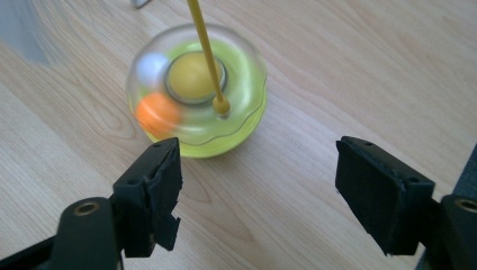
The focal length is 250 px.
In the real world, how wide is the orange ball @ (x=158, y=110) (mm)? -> I'd estimate 25 mm.
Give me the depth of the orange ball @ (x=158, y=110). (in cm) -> The camera is 14.2 cm from the orange ball @ (x=158, y=110).
